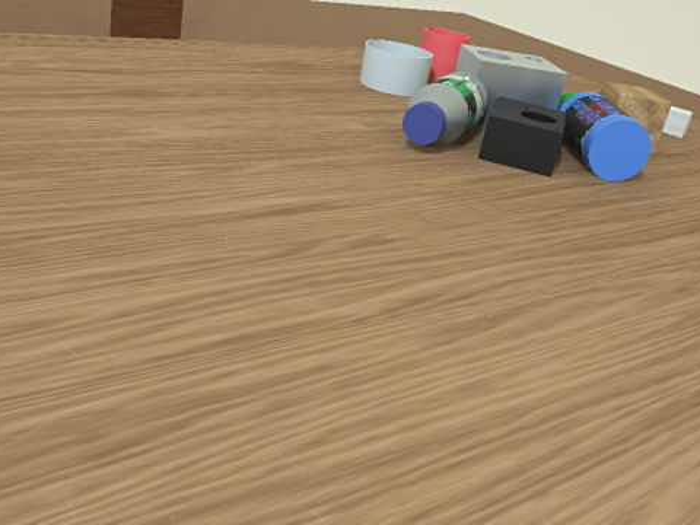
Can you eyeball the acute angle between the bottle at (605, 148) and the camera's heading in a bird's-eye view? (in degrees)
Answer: 9°
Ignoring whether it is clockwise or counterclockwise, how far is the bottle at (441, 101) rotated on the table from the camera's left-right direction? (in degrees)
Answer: 68°
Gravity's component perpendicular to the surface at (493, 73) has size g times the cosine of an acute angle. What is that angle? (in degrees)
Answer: 90°
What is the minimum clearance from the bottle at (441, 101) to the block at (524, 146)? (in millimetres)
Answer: 7 millimeters
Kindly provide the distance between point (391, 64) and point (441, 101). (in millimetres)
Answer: 166 millimeters
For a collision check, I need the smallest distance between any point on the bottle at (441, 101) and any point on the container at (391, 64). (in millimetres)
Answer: 73 millimeters
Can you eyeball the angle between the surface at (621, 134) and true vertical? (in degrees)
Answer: 0°
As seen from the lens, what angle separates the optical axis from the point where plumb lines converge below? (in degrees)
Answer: 65°
